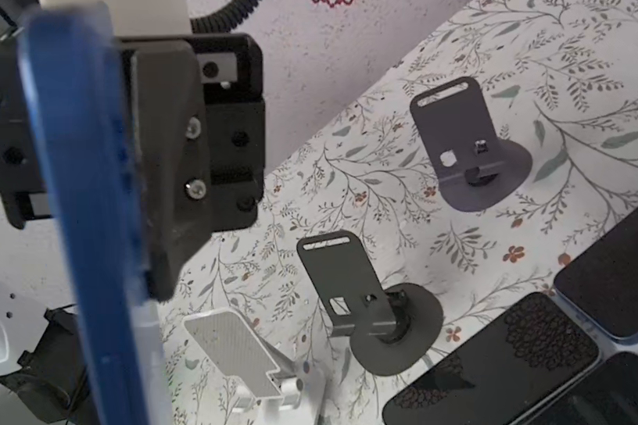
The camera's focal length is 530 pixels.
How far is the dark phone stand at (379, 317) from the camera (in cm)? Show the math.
Physical size ≈ 12.7 cm
Opposite edges: (298, 255), (425, 352)
Apparent size = √((425 - 298)² + (352 - 255)²) = 160 px
Distance from the camera = focal length · physical size / apparent size = 530 · 12.7 / 160 = 42.1 cm
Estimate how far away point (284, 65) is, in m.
0.778
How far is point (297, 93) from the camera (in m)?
0.802
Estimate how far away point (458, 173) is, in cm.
46.5
